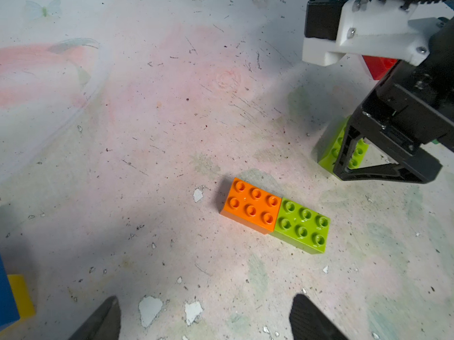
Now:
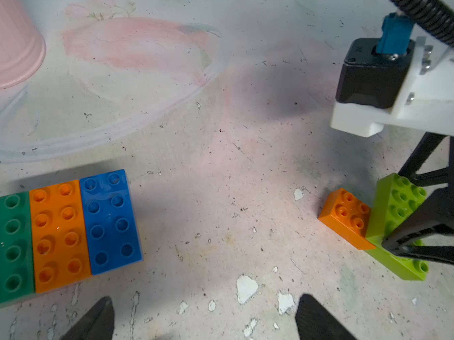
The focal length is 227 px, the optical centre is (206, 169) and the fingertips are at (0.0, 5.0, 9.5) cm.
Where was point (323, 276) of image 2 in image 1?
[231, 272]
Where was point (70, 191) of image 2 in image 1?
out of view
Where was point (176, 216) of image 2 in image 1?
[66, 256]
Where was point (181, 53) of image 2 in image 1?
[55, 76]
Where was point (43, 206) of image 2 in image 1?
out of view
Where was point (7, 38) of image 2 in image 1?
out of view
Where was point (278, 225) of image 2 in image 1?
[179, 233]
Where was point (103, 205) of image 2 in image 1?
out of view
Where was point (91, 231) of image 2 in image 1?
out of view
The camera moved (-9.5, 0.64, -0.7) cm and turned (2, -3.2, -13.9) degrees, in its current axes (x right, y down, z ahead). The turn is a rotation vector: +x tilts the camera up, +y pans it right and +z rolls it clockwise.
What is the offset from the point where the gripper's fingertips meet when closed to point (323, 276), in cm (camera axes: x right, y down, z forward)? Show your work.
Match in image 1: (231, 272)
Lens distortion: small
Without the rotation = (231, 272) rotated by (-2, 3.2, 13.9) degrees = (217, 287)
Parallax in x = 217 − 323 = -106 px
Pixels from centre = 217 − 206 = 11 px
Depth = (focal length × move right − pixels from centre × move ahead) / parallax = (227 × (-9.5) − 11 × (-0.7)) / (-106) = (-2156.5 − (-7.7)) / (-106) = -2148.8 / (-106) = 20.3 cm
Right of the camera ≈ 10.5 cm
Down from the camera ≈ 8.9 cm
From the fingertips = (right, down, depth) − fingertips = (10.5, 8.9, 20.3) − (0.0, 5.0, 9.5) = (10.5, 3.9, 10.8) cm
Between the fingers? no
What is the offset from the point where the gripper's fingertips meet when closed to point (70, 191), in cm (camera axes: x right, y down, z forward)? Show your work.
Match in image 1: out of view, so can't triangulate
Depth ≈ 15.9 cm
Right of the camera = (x − centre x) × depth / focal length = (70 − 206) × 15.9 / 227 = -9.5 cm
Down from the camera = (y − centre y) × depth / focal length = (191 − 169) × 15.9 / 227 = 1.5 cm
From the fingertips = (right, down, depth) − fingertips = (-9.5, 1.5, 15.9) − (0.0, 5.0, 9.5) = (-9.5, -3.5, 6.4) cm
Between the fingers? no
